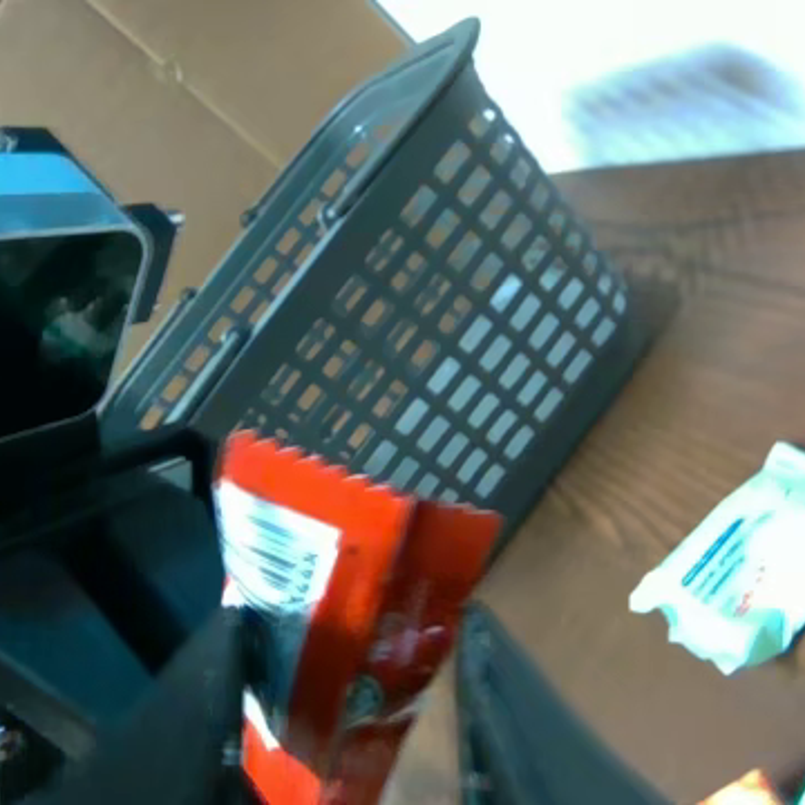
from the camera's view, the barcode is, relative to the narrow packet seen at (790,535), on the left.
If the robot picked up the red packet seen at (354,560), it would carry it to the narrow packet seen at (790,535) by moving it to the right in the frame.
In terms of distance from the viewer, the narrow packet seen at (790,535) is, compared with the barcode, farther.
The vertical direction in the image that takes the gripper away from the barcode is down.
